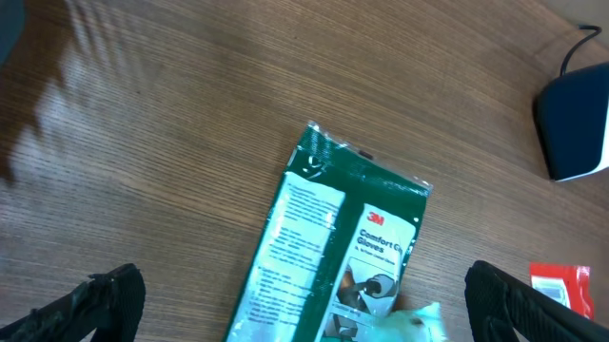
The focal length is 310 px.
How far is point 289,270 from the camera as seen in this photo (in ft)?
0.77

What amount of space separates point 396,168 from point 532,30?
0.944 feet

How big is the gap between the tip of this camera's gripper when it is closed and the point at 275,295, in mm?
148

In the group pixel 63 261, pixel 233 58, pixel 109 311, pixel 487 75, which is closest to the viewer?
pixel 109 311

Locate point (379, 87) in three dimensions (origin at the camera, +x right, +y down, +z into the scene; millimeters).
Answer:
(72, -83, 302)

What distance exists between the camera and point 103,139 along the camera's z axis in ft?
0.72

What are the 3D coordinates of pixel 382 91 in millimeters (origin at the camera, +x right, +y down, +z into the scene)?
(75, -79, 303)

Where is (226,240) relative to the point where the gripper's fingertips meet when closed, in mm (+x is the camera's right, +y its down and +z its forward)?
(-59, 19, 141)

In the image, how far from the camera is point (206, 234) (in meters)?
0.23

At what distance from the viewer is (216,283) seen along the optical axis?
0.756 feet

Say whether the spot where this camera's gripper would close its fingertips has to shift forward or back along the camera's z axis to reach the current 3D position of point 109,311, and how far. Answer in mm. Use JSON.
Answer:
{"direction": "back", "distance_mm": 18}

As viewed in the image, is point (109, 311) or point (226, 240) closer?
point (109, 311)

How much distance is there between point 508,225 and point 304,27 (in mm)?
299

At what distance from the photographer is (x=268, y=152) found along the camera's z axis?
25.6cm

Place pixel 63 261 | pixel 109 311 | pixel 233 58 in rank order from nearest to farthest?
pixel 109 311 → pixel 63 261 → pixel 233 58

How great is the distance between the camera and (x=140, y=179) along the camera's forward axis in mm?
223

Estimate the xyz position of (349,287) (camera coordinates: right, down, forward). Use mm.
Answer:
(36, 94, 251)

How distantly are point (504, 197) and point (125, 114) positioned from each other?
377 mm

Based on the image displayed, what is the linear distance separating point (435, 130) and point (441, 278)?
148 mm

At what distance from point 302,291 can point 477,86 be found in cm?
29.4

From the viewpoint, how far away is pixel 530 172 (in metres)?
0.36

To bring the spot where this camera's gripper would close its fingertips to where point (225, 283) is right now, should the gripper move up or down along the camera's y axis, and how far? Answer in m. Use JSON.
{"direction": "down", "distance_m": 0.051}

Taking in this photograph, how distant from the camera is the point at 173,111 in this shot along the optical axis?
23.7 centimetres

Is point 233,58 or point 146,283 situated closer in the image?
point 146,283

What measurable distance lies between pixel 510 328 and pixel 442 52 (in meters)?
0.33

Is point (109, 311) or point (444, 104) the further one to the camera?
point (444, 104)

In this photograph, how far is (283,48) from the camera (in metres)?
0.27
